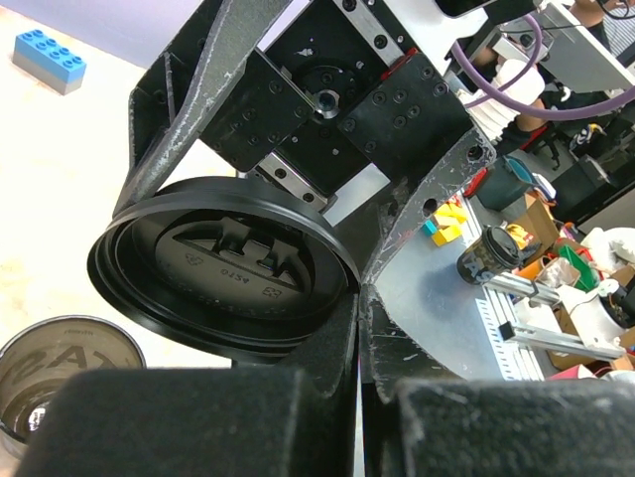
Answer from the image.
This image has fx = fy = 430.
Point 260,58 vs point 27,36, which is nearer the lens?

Pretty sure it's point 260,58.

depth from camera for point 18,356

Around 12.0 inches.

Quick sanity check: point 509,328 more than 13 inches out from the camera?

Yes

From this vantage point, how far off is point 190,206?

Looks like 5.0 inches.

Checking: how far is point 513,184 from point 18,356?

approx 124.0 inches

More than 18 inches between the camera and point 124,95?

Yes

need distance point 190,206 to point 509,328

About 30.0 inches.

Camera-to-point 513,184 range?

About 116.9 inches.

